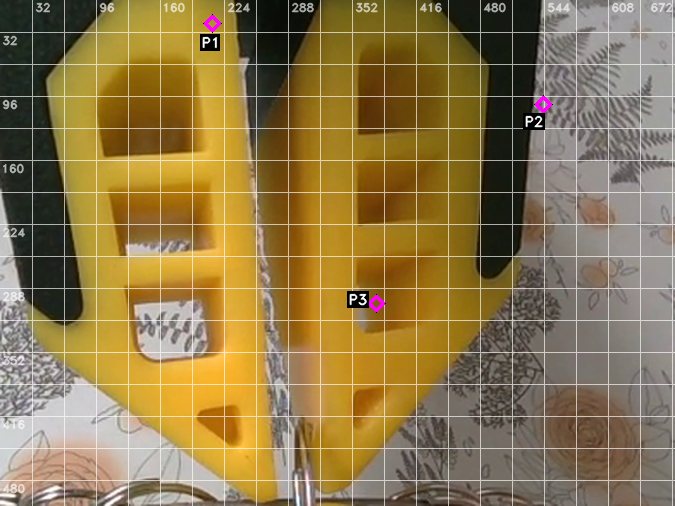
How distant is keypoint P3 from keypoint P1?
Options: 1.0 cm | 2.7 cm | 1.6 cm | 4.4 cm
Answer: 4.4 cm
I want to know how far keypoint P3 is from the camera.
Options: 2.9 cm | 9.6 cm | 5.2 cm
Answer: 9.6 cm
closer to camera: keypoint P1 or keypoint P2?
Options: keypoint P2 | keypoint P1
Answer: keypoint P1
